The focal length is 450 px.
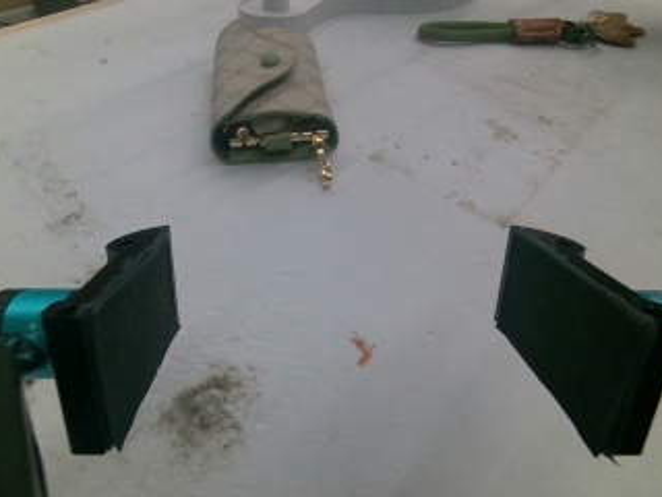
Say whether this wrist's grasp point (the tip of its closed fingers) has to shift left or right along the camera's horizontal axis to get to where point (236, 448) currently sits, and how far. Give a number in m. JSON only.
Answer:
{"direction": "left", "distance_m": 0.029}

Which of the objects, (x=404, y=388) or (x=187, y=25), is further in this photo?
(x=187, y=25)

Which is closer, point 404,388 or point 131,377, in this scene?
point 131,377

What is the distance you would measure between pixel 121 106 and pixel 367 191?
15.7 centimetres

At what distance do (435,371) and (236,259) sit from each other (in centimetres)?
8.5

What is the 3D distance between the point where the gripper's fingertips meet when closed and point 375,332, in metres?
0.053

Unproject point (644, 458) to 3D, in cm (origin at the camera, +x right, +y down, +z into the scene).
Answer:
(9.1, 6.1, 13.7)

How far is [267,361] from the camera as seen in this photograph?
0.150 m

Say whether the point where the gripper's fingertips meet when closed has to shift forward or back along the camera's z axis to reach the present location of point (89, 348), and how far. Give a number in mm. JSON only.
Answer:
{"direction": "back", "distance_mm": 48}

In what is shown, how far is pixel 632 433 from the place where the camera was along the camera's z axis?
0.075 metres

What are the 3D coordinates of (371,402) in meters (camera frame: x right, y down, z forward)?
(0.012, 0.049, 0.143)

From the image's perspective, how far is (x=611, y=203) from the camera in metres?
0.216

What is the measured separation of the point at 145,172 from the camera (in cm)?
21.4

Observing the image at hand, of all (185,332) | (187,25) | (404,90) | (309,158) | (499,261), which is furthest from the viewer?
(187,25)

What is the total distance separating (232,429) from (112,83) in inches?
9.35

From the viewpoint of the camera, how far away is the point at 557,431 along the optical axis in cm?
14.1

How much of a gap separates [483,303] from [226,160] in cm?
13.3

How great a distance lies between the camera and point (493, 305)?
172mm

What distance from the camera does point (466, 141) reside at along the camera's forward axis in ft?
0.807

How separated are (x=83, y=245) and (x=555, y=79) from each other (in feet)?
0.976

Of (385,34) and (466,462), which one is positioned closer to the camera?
(466,462)

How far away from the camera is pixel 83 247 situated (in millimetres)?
178

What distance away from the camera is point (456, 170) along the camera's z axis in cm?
22.7

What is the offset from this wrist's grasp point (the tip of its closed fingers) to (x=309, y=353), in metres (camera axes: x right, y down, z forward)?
(-0.009, 0.028, 0.039)

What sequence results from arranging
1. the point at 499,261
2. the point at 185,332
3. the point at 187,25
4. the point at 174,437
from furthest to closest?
the point at 187,25, the point at 499,261, the point at 185,332, the point at 174,437

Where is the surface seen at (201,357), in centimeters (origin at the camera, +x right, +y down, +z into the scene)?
(-4.4, 3.7, 14.9)

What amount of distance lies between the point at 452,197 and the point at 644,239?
82 mm
